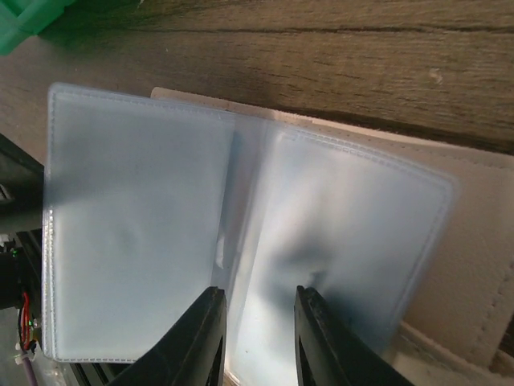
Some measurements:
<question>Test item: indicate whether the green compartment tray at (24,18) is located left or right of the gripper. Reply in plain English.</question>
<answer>Left, I think.</answer>
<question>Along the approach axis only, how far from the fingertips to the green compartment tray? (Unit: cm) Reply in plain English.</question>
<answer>Around 17.1cm forward.</answer>
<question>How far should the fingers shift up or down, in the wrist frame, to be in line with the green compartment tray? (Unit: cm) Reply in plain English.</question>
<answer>You need 9.0cm up.</answer>
